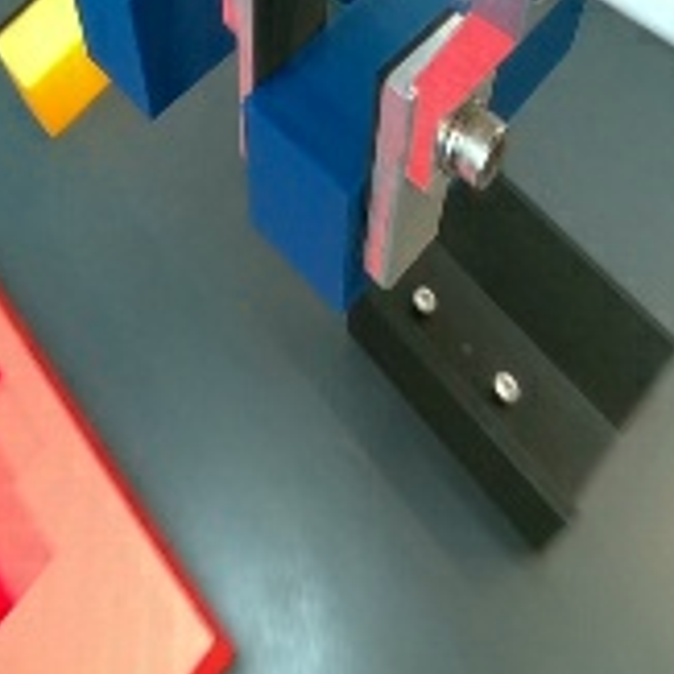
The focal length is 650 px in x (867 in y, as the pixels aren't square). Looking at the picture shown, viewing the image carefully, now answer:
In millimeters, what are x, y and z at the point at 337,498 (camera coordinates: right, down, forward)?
(0, 57, 308)

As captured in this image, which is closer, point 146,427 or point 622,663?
point 622,663

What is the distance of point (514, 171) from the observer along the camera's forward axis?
0.359 metres

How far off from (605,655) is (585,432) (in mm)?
73

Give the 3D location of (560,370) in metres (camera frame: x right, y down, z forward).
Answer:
(0.106, 0.012, 0.317)

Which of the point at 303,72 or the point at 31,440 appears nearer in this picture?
the point at 303,72

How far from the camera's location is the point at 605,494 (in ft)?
1.002

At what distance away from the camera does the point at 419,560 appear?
0.981ft

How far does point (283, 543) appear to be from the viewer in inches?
11.91

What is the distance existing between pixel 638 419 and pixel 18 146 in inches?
14.18

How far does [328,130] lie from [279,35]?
21mm

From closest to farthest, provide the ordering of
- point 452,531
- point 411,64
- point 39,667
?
1. point 411,64
2. point 39,667
3. point 452,531

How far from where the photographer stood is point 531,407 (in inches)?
12.28

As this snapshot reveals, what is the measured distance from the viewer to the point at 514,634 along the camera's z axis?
0.946 feet

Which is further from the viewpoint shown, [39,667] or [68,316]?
[68,316]

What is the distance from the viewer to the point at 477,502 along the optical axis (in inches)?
12.05

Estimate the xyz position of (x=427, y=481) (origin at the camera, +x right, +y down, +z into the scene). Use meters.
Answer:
(0.042, 0.051, 0.309)

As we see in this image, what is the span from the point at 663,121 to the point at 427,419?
0.189 meters

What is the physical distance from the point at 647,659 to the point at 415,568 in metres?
0.100

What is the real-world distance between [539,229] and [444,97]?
208mm

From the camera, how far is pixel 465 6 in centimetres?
16.1

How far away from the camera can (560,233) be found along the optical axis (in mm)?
305

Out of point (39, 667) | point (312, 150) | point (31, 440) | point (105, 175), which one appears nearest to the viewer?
point (312, 150)
